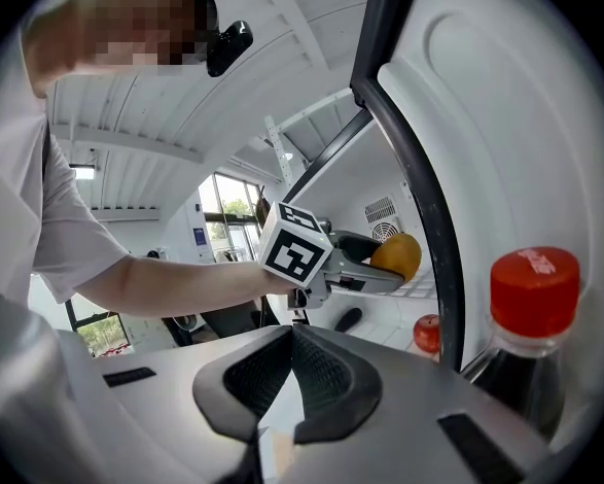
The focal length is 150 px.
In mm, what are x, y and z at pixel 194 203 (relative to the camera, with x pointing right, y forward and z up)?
(-2734, 3454, 1019)

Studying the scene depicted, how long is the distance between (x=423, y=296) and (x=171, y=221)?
4.054m

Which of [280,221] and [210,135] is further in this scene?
[210,135]

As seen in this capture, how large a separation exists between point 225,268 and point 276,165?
614.7 cm

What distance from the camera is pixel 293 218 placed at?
0.174 metres

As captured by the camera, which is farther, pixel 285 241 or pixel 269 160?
pixel 269 160

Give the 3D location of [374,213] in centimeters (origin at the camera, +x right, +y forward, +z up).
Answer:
(19.5, 40.1, 7.7)

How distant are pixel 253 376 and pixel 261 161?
231.44 inches

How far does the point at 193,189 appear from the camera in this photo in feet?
7.098

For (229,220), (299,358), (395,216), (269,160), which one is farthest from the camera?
(269,160)

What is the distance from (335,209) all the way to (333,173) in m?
0.231

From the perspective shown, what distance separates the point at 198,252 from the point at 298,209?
3879 mm

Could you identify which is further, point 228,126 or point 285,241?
point 228,126

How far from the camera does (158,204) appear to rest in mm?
2384

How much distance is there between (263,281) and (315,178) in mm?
191

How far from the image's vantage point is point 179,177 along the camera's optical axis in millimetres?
1961

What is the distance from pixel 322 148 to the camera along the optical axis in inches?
46.23

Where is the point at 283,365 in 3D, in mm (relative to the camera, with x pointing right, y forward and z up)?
(-12, 88, -83)

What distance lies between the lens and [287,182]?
81.9 centimetres

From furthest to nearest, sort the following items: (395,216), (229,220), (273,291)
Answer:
(229,220)
(395,216)
(273,291)

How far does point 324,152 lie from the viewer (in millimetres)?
225

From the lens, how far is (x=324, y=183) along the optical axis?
0.287 metres

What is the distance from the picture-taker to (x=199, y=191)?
12.066ft
